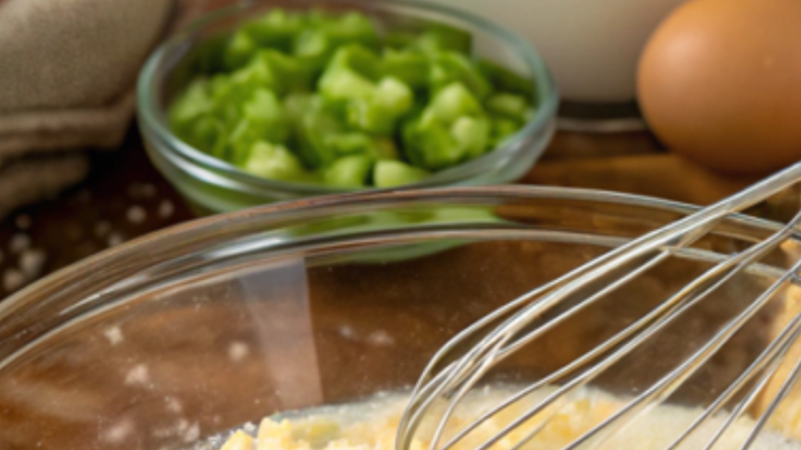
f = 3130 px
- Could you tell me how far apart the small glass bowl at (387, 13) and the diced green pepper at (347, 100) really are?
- about 2.8 inches
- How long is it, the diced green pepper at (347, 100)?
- about 4.0 inches
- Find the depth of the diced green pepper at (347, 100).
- about 35.6 inches
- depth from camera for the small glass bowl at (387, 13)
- about 38.0 inches
